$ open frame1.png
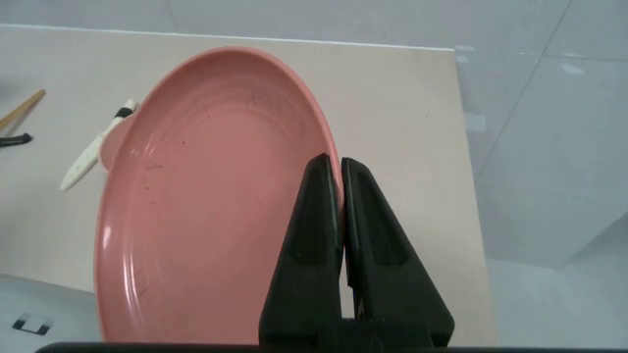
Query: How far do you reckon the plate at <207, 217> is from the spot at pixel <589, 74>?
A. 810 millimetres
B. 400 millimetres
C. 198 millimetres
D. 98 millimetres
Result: A.
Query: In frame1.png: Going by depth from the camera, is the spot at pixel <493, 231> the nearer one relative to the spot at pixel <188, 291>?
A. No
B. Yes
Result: A.
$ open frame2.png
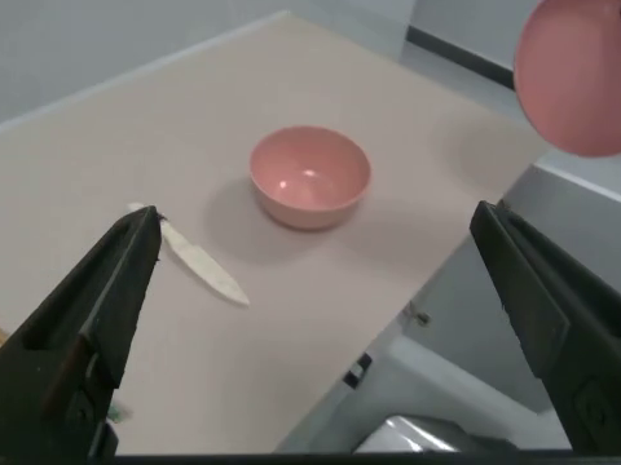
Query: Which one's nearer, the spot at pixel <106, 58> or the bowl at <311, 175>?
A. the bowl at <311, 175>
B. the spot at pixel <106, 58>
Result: A.
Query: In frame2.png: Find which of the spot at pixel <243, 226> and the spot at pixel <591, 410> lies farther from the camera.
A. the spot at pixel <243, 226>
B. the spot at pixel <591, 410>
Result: A.
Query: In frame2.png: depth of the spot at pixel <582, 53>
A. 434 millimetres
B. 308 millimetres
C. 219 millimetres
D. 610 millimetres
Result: A.
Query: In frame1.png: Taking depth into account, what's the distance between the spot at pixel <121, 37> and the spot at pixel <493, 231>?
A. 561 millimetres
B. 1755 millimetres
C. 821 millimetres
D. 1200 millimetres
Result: D.
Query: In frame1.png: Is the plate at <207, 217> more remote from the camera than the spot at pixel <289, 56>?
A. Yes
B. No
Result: B.
